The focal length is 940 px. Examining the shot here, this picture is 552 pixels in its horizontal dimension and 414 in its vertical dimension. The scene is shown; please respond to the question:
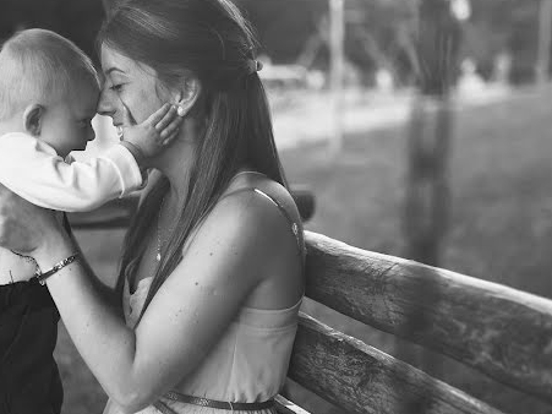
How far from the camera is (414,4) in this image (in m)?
1.08

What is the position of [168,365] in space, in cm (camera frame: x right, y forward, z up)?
(-22, 188, -32)

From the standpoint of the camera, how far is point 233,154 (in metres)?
2.09

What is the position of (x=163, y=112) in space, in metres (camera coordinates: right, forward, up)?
(-0.25, 2.04, 0.21)

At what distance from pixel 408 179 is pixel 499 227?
9.86m

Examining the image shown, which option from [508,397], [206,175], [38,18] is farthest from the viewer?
[38,18]

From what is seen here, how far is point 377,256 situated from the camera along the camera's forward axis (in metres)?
2.17

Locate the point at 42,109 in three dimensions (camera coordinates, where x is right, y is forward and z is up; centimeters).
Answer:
(-55, 217, 23)

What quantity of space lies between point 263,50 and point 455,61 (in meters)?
1.25

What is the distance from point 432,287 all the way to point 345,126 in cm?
2515

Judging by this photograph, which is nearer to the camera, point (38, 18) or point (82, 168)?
point (82, 168)

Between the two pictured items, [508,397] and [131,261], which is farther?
[508,397]

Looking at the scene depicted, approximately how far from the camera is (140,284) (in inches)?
85.8

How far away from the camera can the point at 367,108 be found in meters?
38.4

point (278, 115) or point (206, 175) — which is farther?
point (278, 115)

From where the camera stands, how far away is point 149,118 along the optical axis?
2.04 metres

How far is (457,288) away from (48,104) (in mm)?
1034

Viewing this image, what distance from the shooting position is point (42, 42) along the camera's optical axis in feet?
7.16

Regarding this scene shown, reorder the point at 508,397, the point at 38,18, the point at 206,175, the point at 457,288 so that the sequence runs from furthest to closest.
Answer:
the point at 38,18, the point at 508,397, the point at 206,175, the point at 457,288

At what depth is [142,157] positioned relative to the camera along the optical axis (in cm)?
204

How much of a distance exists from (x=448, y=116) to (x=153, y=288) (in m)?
1.15

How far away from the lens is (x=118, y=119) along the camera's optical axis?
2.14 m

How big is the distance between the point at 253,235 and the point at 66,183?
406mm
